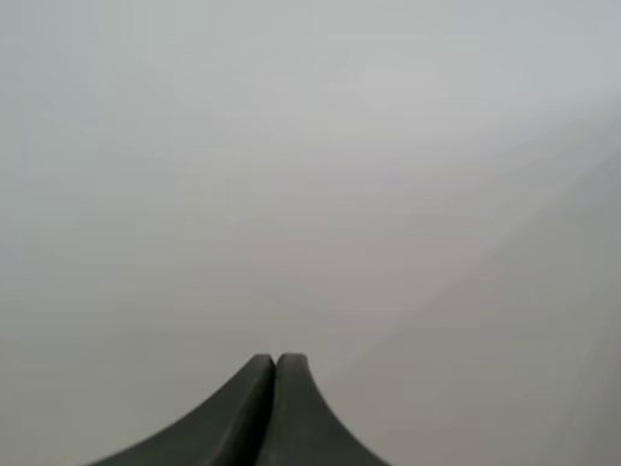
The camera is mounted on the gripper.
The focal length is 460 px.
Q1. depth of the spot at (x=201, y=317)
A1. It's 53.2 centimetres away.

Q2. Can you estimate how far the spot at (x=201, y=317) is from the spot at (x=575, y=304)?
A2. The distance is about 42.5 centimetres.

Q3. What's the camera depth reading for the spot at (x=539, y=245)?
A3. The depth is 50.3 centimetres.

